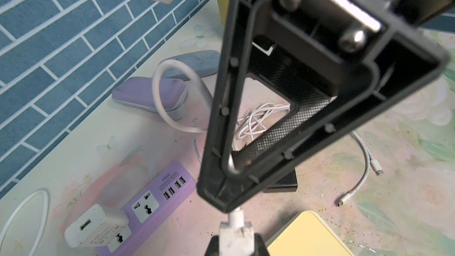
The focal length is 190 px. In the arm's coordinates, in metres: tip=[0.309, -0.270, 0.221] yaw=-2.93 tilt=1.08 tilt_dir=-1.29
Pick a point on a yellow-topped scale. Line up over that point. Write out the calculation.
Yellow-topped scale: pixel (310, 253)
Spot straight below the gripper: (236, 237)
Gap right in the picture ≈ 0.067 m
Gap up in the picture ≈ 0.002 m
Picture right, in the arm's axes = (cos(yaw), sin(yaw)) = (cos(-2.93), sin(-2.93)) = (-0.978, -0.210)
Picture up, in the arm's axes = (-sin(yaw), cos(yaw)) = (0.210, -0.978)
Move = gap right × picture right + gap up × picture up = 0.067 × (-0.978, -0.210) + 0.002 × (0.210, -0.978) = (-0.065, -0.016) m
Target = tip + move = (0.309, -0.270) + (-0.065, -0.016) = (0.244, -0.286) m
Length of the move = √((-0.065)² + (-0.016)²) = 0.067 m
Lined up to begin with (within 0.02 m)? 0.067 ≥ 0.02, so no
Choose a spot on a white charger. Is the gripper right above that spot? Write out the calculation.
White charger: pixel (97, 224)
Spot straight below the gripper: (236, 237)
Gap right in the picture ≈ -0.187 m
Gap up in the picture ≈ 0.031 m
Picture right, in the arm's axes = (cos(yaw), sin(yaw)) = (cos(-2.93), sin(-2.93)) = (-0.978, -0.210)
Picture up, in the arm's axes = (-sin(yaw), cos(yaw)) = (0.210, -0.978)
Move = gap right × picture right + gap up × picture up = -0.187 × (-0.978, -0.210) + 0.031 × (0.210, -0.978) = (0.189, 0.009) m
Target = tip + move = (0.309, -0.270) + (0.189, 0.009) = (0.498, -0.261) m
Length of the move = √(0.189² + 0.009²) = 0.189 m
Lined up (within 0.02 m)? 0.189 ≥ 0.02, so no
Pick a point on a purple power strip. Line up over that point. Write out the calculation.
Purple power strip: pixel (160, 199)
Spot straight below the gripper: (236, 237)
Gap right in the picture ≈ -0.141 m
Gap up in the picture ≈ 0.072 m
Picture right, in the arm's axes = (cos(yaw), sin(yaw)) = (cos(-2.93), sin(-2.93)) = (-0.978, -0.210)
Picture up, in the arm's axes = (-sin(yaw), cos(yaw)) = (0.210, -0.978)
Move = gap right × picture right + gap up × picture up = -0.141 × (-0.978, -0.210) + 0.072 × (0.210, -0.978) = (0.153, -0.041) m
Target = tip + move = (0.309, -0.270) + (0.153, -0.041) = (0.462, -0.311) m
Length of the move = √(0.153² + (-0.041)²) = 0.158 m
Lined up to begin with (within 0.02 m)? 0.158 ≥ 0.02, so no
